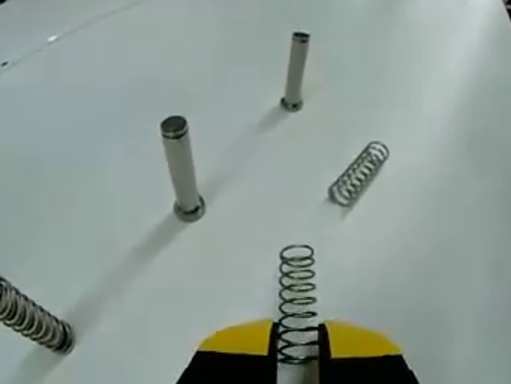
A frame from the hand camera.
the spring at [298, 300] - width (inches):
0.7
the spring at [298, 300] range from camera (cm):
13.6
